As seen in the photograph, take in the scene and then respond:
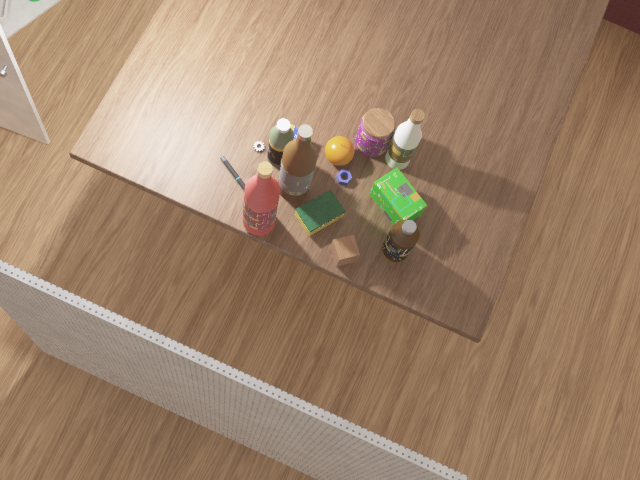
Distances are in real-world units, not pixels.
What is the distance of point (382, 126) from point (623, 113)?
1.407m

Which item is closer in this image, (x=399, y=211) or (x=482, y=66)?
(x=399, y=211)

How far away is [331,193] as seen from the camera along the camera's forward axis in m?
2.015

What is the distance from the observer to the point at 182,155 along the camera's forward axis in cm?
204.1

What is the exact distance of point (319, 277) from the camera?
2.719m

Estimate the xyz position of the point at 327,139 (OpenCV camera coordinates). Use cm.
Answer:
(1.8, -24.5, 209.7)

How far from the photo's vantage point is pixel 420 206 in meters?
1.985

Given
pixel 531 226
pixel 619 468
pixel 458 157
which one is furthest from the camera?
pixel 531 226

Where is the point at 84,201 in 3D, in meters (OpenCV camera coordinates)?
(-0.744, -0.122, 2.715)

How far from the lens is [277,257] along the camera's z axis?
8.941ft

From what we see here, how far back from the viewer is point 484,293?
79.20 inches

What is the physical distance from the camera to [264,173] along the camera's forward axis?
1723mm

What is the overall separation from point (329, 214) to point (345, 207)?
0.207 ft

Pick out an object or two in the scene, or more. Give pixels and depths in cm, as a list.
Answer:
- sponge (319, 212): 199.6 cm

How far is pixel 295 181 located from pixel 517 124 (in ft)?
2.064

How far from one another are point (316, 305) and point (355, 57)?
2.772 feet

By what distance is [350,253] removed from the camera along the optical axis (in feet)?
6.411

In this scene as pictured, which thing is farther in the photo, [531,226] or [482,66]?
[531,226]
